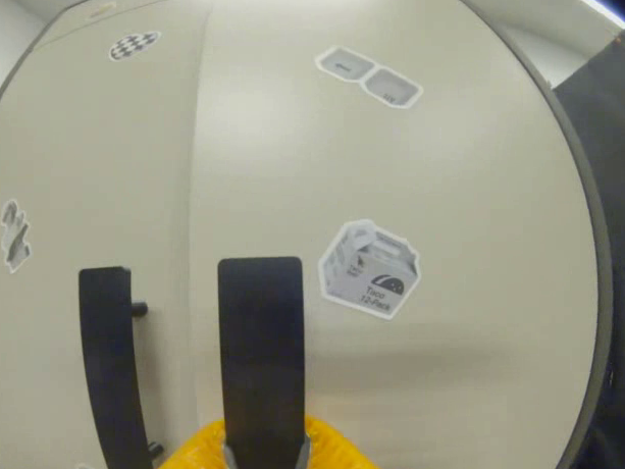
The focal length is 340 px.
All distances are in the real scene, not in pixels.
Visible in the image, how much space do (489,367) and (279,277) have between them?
113mm

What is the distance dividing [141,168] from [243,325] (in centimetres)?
12.2

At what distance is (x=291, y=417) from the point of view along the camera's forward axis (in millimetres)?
95

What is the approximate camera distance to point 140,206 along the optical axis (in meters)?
0.157

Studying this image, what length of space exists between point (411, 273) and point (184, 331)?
111 millimetres

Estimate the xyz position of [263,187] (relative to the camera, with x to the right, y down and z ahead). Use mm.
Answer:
(-22, -25, 148)

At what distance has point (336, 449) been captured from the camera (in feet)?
0.291

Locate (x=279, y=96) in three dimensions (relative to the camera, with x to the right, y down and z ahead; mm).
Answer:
(-14, -85, 161)

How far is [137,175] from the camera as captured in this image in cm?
16.1

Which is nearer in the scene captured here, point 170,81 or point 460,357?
point 460,357

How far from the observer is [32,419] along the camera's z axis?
0.409 feet

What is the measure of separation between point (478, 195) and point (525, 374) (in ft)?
0.342

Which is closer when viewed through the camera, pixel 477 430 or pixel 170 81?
pixel 477 430

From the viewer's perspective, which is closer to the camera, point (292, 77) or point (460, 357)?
point (460, 357)

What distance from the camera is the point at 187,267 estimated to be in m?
0.148

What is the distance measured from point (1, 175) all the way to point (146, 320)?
0.635 ft

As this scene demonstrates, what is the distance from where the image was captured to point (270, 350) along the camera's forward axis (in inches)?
3.93

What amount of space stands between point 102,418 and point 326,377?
0.345 feet

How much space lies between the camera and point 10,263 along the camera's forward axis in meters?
0.151

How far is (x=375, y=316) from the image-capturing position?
135 mm

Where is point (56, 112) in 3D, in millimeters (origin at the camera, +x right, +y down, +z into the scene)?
(-185, -120, 178)
